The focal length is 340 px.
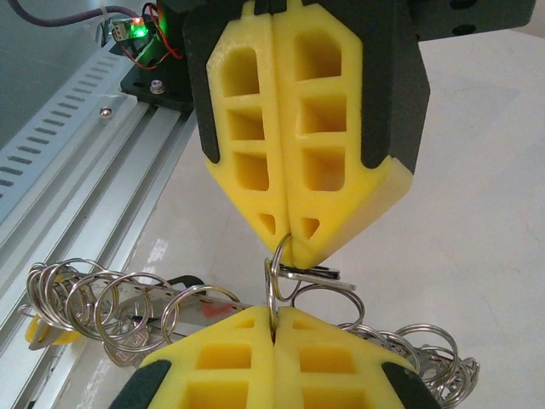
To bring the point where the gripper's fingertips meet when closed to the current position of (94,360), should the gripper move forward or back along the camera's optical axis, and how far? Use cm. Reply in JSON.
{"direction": "forward", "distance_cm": 9.1}

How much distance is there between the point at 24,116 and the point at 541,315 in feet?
1.413

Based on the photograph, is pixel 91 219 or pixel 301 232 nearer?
pixel 301 232

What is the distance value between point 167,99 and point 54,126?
94mm

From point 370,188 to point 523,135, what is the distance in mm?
384

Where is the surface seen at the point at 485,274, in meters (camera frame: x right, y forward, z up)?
(0.163, 0.251, -0.053)

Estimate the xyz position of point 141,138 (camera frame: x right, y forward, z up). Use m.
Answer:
(-0.109, 0.281, 0.056)

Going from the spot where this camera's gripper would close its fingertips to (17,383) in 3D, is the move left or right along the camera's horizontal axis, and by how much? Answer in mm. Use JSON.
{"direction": "left", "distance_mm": 133}

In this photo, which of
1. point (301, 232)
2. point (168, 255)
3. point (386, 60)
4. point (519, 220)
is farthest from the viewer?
point (519, 220)

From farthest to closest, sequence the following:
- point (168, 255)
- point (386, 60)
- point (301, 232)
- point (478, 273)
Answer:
point (478, 273) → point (168, 255) → point (301, 232) → point (386, 60)

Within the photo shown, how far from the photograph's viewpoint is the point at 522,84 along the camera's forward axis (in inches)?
16.34

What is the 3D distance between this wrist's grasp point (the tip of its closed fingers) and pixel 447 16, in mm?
103

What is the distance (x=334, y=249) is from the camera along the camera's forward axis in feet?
0.307

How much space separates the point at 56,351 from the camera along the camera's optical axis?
0.601ft

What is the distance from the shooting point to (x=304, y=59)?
0.075 metres

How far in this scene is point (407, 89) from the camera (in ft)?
0.250

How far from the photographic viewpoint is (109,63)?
32.9cm

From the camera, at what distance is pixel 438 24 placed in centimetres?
10.2

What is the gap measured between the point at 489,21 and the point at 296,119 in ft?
0.236

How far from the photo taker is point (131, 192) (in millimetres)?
249

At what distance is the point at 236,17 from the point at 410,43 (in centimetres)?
4.0

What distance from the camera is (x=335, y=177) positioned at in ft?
0.269

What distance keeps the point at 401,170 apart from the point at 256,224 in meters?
0.040

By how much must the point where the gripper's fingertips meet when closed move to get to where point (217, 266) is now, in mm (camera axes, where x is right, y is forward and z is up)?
(-37, 132, -8)

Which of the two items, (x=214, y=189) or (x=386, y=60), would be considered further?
(x=214, y=189)

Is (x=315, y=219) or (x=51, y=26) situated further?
(x=51, y=26)

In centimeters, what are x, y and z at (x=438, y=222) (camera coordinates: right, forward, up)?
(13.7, 27.3, -1.5)
